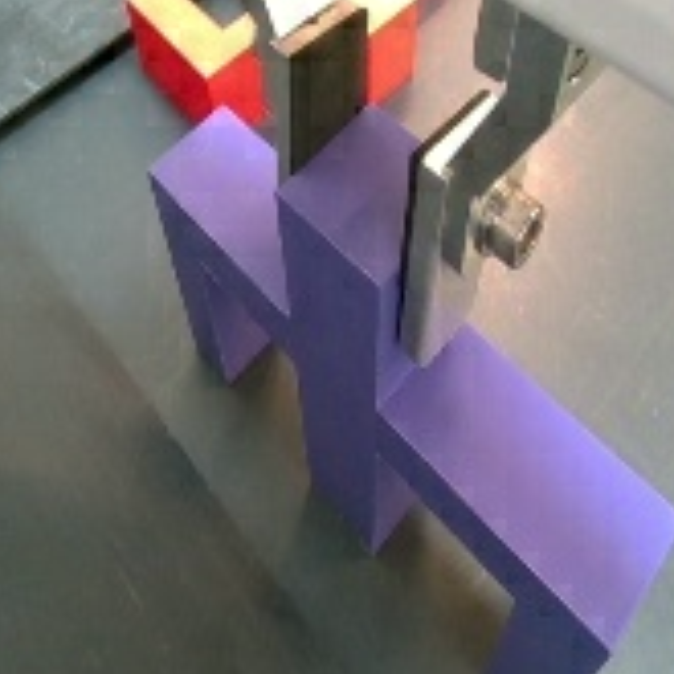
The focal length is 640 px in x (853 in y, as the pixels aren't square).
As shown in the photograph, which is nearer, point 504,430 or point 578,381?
point 504,430

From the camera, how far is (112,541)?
16.3cm

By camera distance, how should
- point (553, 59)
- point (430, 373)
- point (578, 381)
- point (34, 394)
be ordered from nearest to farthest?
point (553, 59) < point (430, 373) < point (34, 394) < point (578, 381)

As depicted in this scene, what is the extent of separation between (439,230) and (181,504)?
0.111 meters

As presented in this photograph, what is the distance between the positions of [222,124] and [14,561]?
0.405 ft

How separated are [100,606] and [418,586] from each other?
0.325ft

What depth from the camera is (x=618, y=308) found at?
24.7 cm

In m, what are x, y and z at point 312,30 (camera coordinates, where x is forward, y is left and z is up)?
(0.141, 0.005, 0.049)

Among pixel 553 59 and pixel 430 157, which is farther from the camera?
pixel 430 157

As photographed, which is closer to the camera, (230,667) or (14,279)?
(230,667)

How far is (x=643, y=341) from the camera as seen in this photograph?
0.240 m

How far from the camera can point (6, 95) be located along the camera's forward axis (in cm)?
30.2

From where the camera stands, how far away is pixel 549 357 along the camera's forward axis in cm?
23.8

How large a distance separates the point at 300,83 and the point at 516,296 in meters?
0.138

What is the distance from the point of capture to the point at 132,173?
29.2cm

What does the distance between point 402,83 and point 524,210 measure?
0.206 metres

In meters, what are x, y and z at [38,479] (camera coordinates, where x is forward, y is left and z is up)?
(0.164, 0.078, -0.028)

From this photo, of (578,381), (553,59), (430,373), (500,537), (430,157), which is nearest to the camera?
(553,59)

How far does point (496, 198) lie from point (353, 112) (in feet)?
0.169

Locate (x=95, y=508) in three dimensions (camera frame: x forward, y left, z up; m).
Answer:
(0.169, 0.065, -0.035)

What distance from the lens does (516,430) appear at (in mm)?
160

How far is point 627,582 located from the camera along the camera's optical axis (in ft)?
0.464

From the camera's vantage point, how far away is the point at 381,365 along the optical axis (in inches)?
6.14
